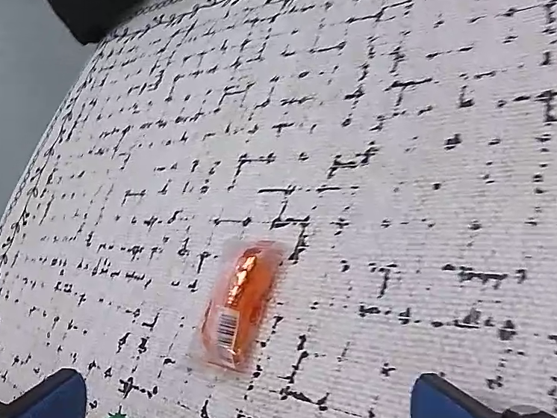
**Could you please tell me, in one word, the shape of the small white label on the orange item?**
Rectangular

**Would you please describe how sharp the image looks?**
The image looks somewhat soft, with fine details slightly blurred.

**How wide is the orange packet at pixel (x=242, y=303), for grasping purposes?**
Measured across, the orange packet at pixel (x=242, y=303) comes to 24 mm.

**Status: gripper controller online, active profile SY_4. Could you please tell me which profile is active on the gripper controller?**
Profile SY_4

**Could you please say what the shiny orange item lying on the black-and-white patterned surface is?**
It appears to be a small packet in a clear plastic wrapper.

